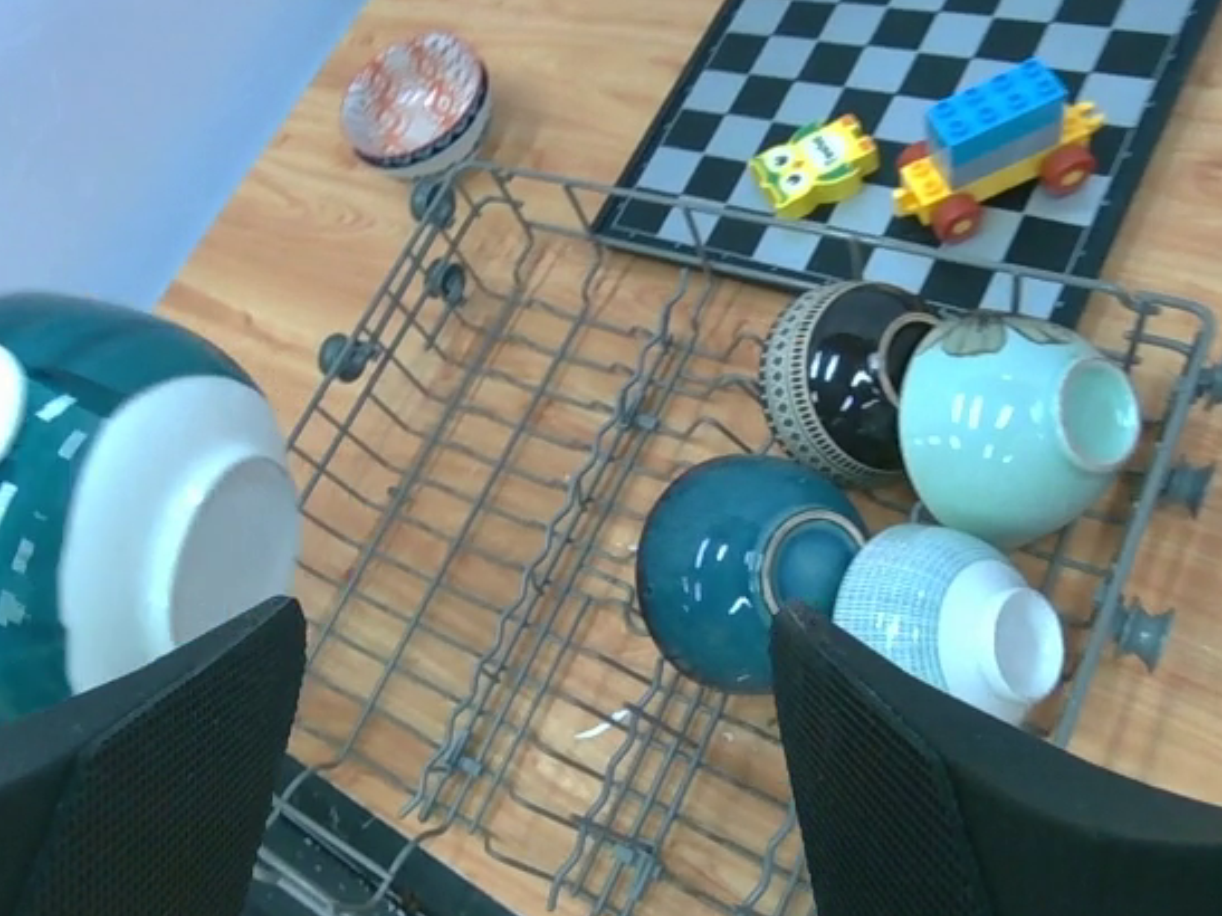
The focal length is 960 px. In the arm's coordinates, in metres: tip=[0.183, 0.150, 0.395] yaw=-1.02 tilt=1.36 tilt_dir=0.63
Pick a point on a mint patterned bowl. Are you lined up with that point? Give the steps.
Mint patterned bowl: pixel (56, 521)
Going straight down, the gripper lands at: (836, 871)
Gap right in the picture ≈ -0.098 m
Gap up in the picture ≈ 0.029 m
Picture right, in the arm's axes = (cos(yaw), sin(yaw)) = (cos(-1.02), sin(-1.02)) = (0.523, -0.852)
Picture up, in the arm's axes = (-sin(yaw), cos(yaw)) = (0.852, 0.523)
Move = gap right * picture right + gap up * picture up = -0.098 * (0.523, -0.852) + 0.029 * (0.852, 0.523) = (-0.027, 0.099) m
Goal = tip + move = (0.183, 0.150) + (-0.027, 0.099) = (0.156, 0.249) m
Distance to move = sqrt((-0.027)^2 + 0.099^2) = 0.103 m
Lined up (within 0.02 m)? 0.103 >= 0.02, so no
